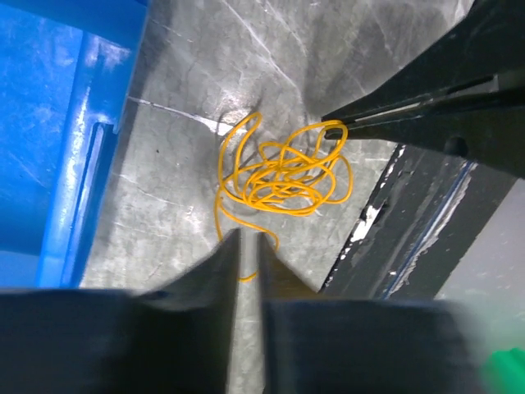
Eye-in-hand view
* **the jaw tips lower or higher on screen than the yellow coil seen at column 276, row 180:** lower
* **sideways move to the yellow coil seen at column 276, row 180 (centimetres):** right 1.4
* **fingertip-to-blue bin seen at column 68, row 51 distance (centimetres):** 11.3
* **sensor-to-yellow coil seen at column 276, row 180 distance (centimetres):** 18.6
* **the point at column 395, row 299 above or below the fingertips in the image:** below
